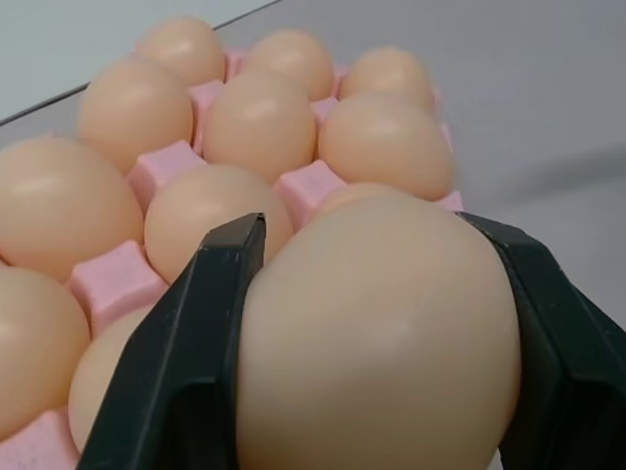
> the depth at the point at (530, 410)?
2.6 inches
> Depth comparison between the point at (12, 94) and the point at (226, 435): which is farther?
The point at (12, 94)
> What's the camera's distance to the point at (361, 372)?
2.5 inches
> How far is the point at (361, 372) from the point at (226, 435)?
0.7 inches
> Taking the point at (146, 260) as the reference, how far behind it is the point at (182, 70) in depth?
2.6 inches
